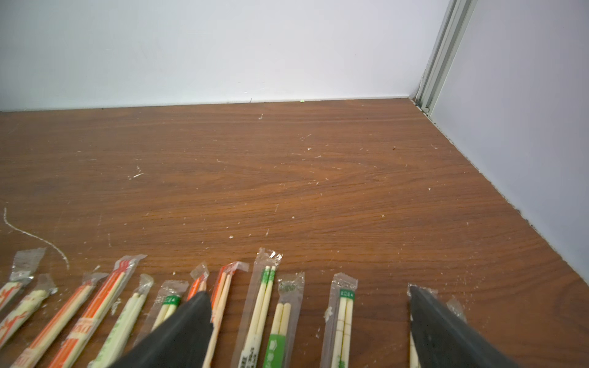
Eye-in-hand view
- the spot at pixel (288, 212) distance to camera (inches): 9.4
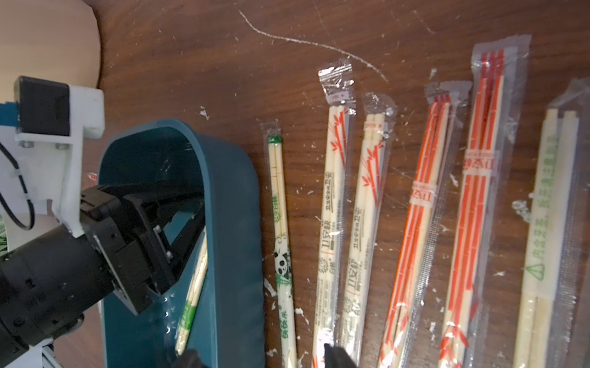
- the spot at pixel (511, 154) distance to camera (inches): 6.6
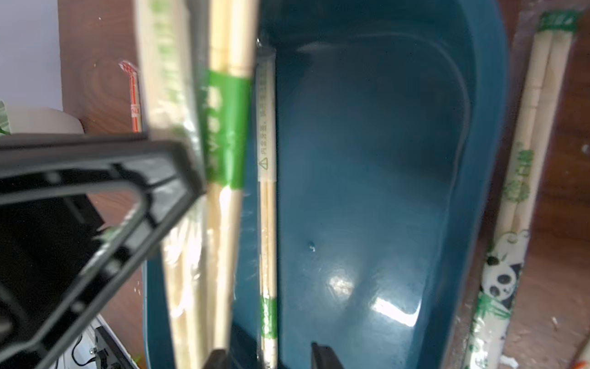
- the spot at pixel (566, 162) distance to camera (inches): 4.9
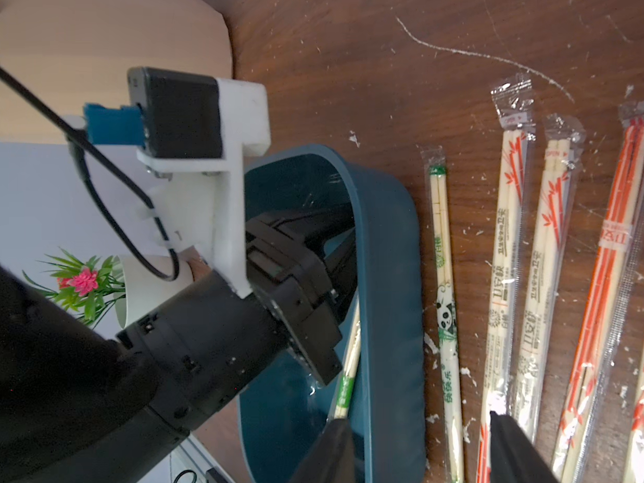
- the spot at pixel (232, 291) distance to camera (inches): 7.5
